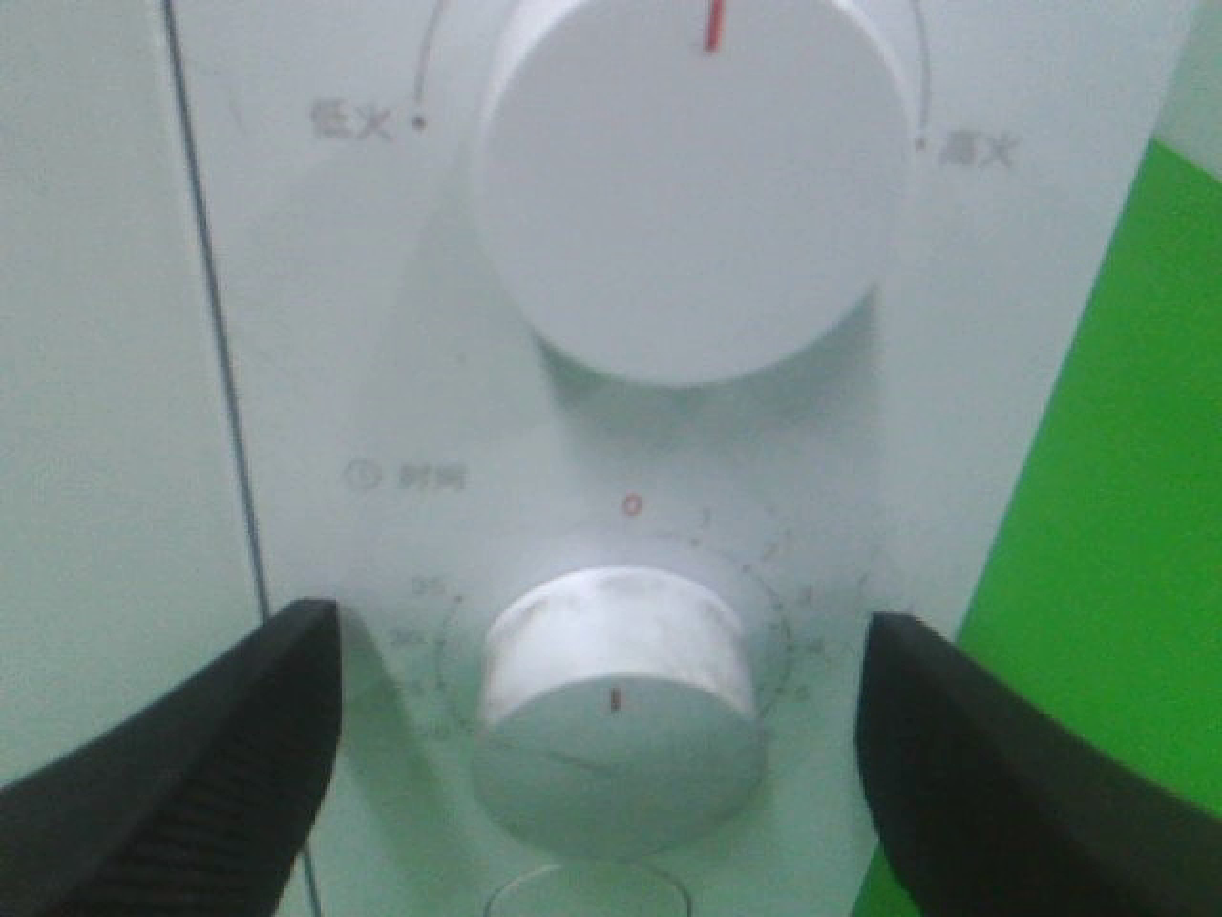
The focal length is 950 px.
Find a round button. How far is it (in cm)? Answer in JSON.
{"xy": [690, 180], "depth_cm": 7.8}
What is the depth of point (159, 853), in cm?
6.5
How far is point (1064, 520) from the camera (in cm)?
32.3
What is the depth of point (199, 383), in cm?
10.6
